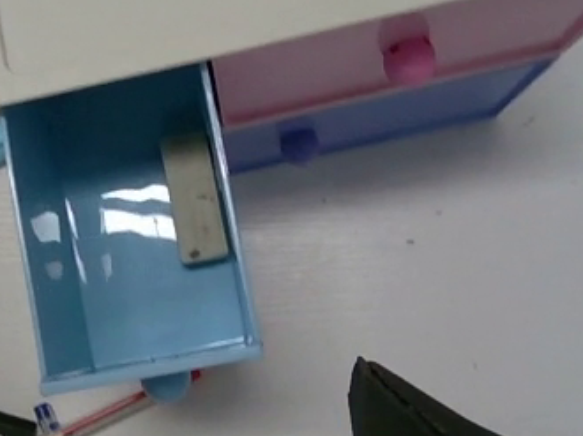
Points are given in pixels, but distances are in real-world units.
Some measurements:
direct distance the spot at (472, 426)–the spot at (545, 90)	33.6 cm
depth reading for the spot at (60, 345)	24.1 cm
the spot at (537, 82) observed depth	41.1 cm
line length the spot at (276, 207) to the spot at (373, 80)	10.8 cm
